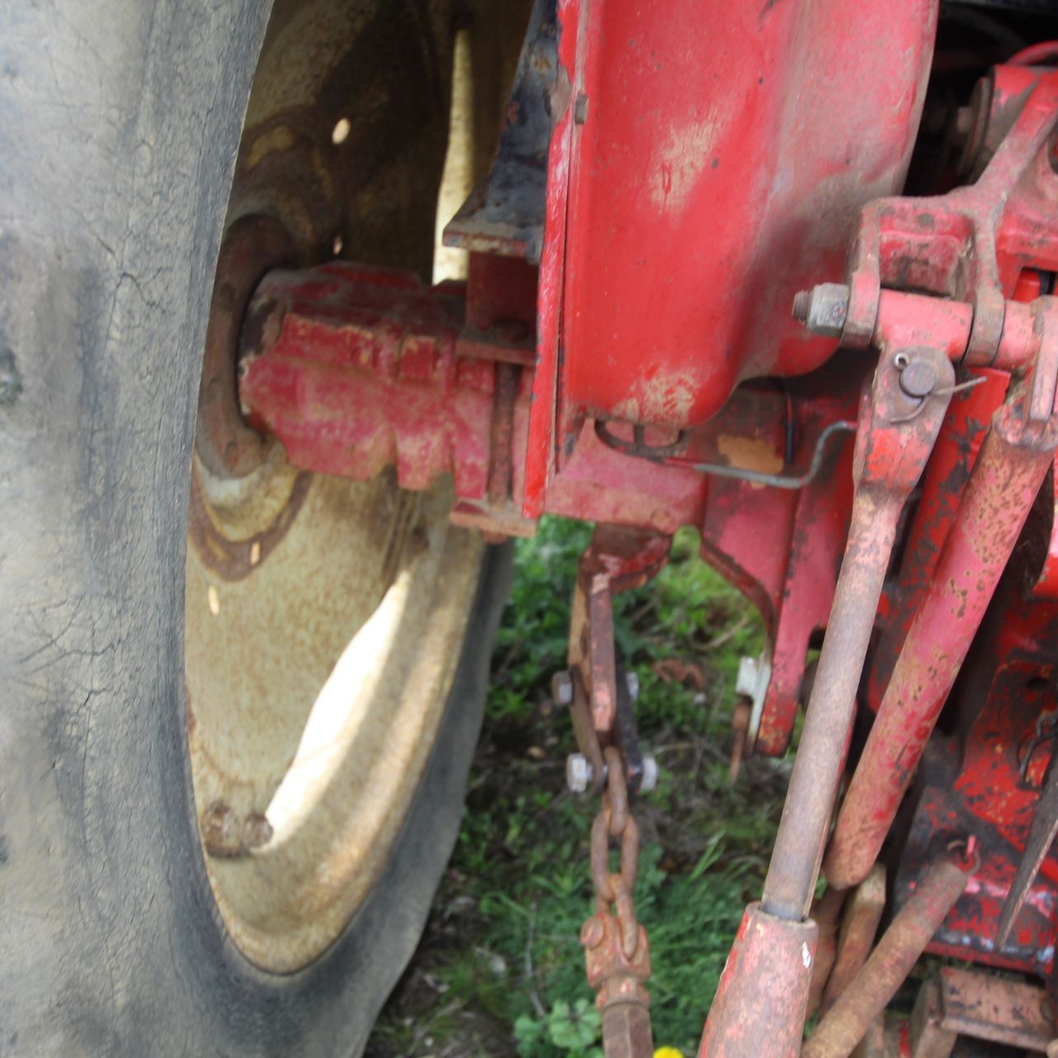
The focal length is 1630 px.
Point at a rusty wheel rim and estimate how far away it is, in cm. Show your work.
Location: (314, 688)
Edges: (280, 969), (337, 479)
Apparent size = sqrt((337 - 280)**2 + (969 - 479)**2) = 493 px
True size ~ 41.5 cm
Distance = focal length * true size / apparent size = 1630 * 41.5 / 493 = 137.2 cm
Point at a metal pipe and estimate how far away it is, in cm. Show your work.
Location: (853, 607)
Edges: (711, 1016), (915, 350)
Apparent size = sqrt((915 - 711)**2 + (1016 - 350)**2) = 697 px
True size ~ 40.2 cm
Distance = focal length * true size / apparent size = 1630 * 40.2 / 697 = 94.0 cm
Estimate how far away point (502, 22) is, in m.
1.378
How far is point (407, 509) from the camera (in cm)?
154.7
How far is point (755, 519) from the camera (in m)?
1.243
